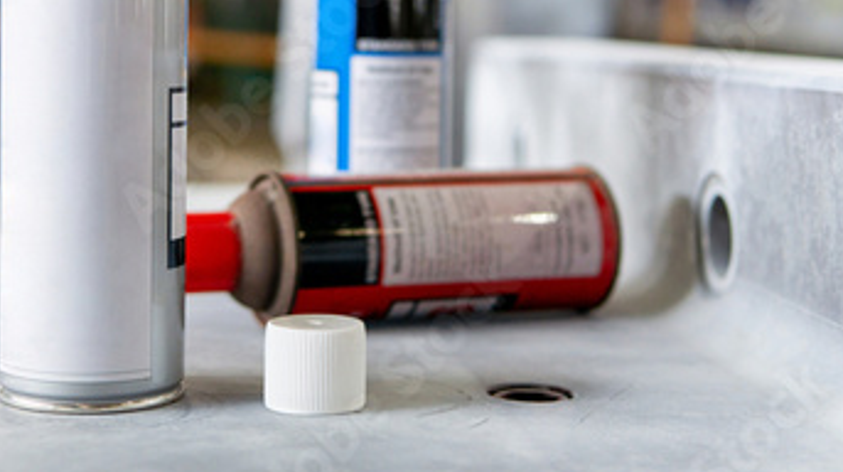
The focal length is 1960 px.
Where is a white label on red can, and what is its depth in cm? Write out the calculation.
Pixel: (490, 232)
Opposite edges: (382, 234), (600, 232)
Size in the image = √((600 - 382)² + (234 - 232)²) = 218 px
Physical size ≈ 9.3 cm
Distance = focal length × physical size / size in the image = 1960 × 9.3 / 218 = 83.6 cm
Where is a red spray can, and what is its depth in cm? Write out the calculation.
Pixel: (414, 244)
Opposite edges: (192, 249), (615, 239)
Size in the image = √((615 - 192)² + (249 - 239)²) = 423 px
Physical size ≈ 17.7 cm
Distance = focal length × physical size / size in the image = 1960 × 17.7 / 423 = 82.0 cm
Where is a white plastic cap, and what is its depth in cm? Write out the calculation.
Pixel: (315, 365)
Opposite edges: (266, 365), (364, 365)
Size in the image = 364 - 266 = 98 px
Physical size ≈ 3.6 cm
Distance = focal length × physical size / size in the image = 1960 × 3.6 / 98 = 72.0 cm
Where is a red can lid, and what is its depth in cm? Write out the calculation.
Pixel: (212, 251)
Opposite edges: (210, 288), (212, 212)
Size in the image = √((212 - 210)² + (288 - 212)²) = 76 px
Physical size ≈ 3.1 cm
Distance = focal length × physical size / size in the image = 1960 × 3.1 / 76 = 79.9 cm
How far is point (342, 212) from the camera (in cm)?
80.7
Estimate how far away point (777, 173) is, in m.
0.813
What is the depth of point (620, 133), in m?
0.969
